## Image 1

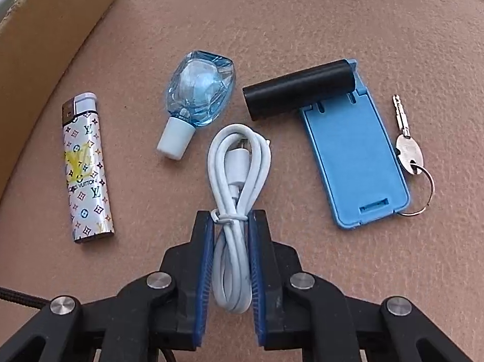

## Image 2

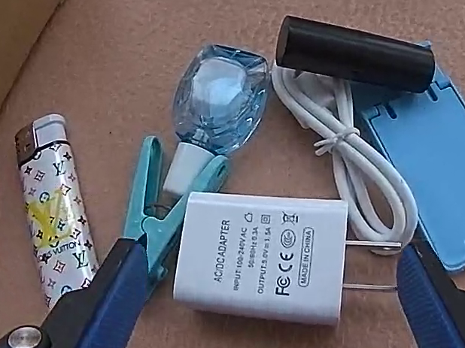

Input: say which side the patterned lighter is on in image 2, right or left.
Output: Left
